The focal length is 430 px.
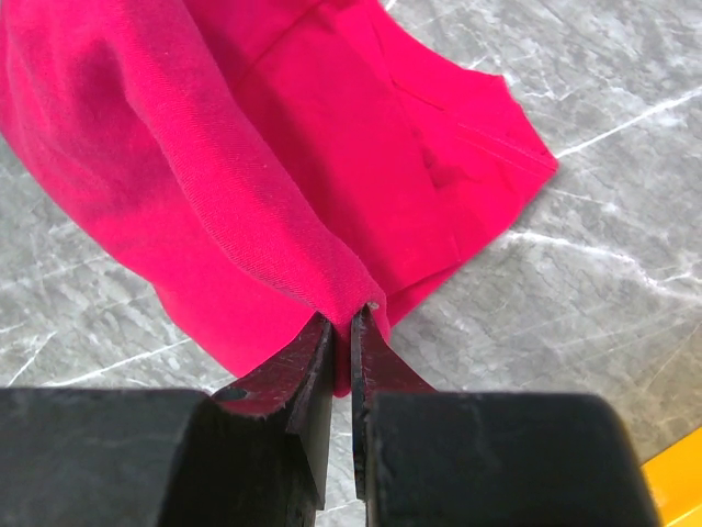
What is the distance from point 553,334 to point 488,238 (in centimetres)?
7.5

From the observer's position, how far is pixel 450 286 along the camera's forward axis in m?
0.277

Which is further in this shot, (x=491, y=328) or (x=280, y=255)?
(x=491, y=328)

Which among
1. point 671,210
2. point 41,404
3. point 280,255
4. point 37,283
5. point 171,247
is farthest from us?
point 37,283

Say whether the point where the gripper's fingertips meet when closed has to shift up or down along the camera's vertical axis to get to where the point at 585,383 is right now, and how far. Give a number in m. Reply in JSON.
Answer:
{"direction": "down", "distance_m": 0.059}

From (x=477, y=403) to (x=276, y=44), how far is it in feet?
0.907

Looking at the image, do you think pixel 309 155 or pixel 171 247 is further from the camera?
pixel 309 155

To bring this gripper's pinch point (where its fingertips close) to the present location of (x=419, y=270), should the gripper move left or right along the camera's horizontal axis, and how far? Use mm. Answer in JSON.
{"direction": "right", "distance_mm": 42}

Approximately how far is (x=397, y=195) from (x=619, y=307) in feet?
0.505

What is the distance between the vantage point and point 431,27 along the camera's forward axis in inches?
10.44

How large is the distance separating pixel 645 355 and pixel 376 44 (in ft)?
0.833

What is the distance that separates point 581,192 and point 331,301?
0.201m

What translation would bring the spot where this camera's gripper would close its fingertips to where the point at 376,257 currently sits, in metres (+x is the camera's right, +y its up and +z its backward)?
(0.016, 0.021, -0.117)

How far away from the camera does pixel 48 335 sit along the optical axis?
1.033 ft

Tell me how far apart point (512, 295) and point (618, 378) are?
0.084 m

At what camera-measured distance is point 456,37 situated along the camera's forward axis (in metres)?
0.264

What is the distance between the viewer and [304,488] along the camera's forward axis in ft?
0.210

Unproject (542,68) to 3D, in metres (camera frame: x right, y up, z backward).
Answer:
(0.111, 0.117, -0.259)

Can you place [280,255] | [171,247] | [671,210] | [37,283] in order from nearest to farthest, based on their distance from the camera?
[280,255] → [171,247] → [671,210] → [37,283]

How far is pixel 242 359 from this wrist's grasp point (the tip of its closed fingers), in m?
0.115

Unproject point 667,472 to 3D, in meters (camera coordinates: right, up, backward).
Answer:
(0.178, -0.122, -0.247)

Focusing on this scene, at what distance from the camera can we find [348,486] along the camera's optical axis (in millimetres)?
63

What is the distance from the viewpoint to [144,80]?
14.1 centimetres

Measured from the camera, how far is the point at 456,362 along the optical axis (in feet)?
0.920

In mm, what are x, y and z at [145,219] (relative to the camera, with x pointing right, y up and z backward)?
(-116, 23, -232)

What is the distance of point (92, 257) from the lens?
12.03 inches

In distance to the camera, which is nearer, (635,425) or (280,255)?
(280,255)
